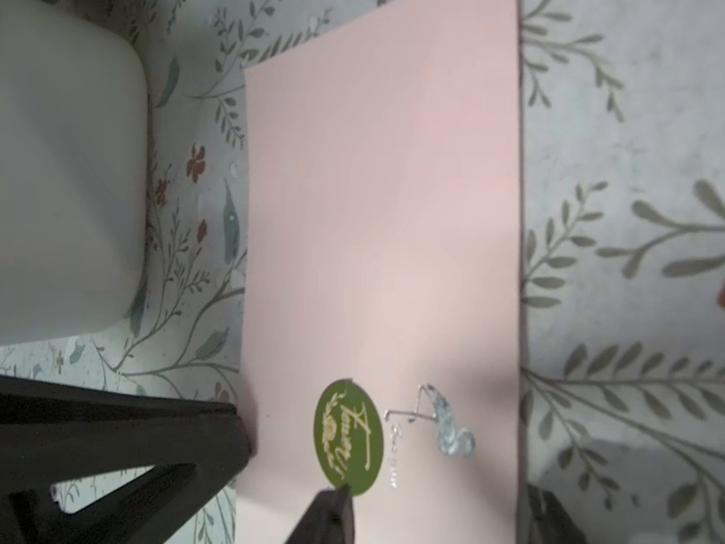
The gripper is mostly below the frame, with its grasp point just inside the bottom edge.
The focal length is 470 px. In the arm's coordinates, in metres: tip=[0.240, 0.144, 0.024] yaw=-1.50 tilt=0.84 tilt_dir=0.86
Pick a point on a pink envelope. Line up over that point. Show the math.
Pink envelope: pixel (385, 138)
Where the gripper would land: (479, 496)
Error right in the picture ≈ -0.030 m
Error up in the picture ≈ 0.084 m
Picture right, in the arm's axes = (cos(yaw), sin(yaw)) = (cos(-1.50), sin(-1.50)) = (0.071, -0.997)
Picture up, in the arm's axes = (-sin(yaw), cos(yaw)) = (0.997, 0.071)
Move = error right × picture right + error up × picture up = -0.030 × (0.071, -0.997) + 0.084 × (0.997, 0.071) = (0.082, 0.036) m
New position = tip + move = (0.240, 0.144) + (0.082, 0.036) = (0.322, 0.180) m
Distance to move = √(0.082² + 0.036²) = 0.090 m
Lined up to begin with (within 0.02 m)? 0.090 ≥ 0.02, so no
